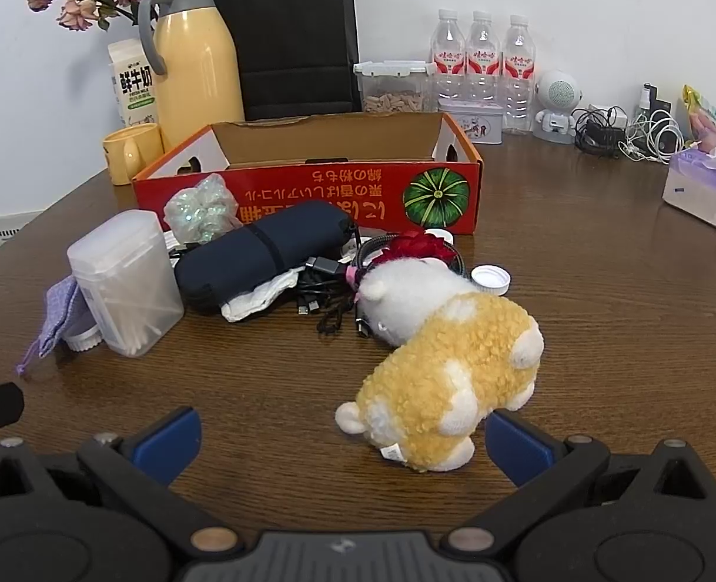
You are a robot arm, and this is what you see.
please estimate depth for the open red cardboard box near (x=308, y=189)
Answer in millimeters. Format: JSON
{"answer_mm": 376}
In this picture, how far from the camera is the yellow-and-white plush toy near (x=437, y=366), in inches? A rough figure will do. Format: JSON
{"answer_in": 7}
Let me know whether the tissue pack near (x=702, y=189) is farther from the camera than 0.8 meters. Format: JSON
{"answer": false}
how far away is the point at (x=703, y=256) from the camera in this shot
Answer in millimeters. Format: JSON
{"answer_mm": 368}
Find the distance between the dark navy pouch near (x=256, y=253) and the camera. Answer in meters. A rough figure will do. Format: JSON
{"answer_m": 0.31}
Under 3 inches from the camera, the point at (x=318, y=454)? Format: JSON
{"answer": false}
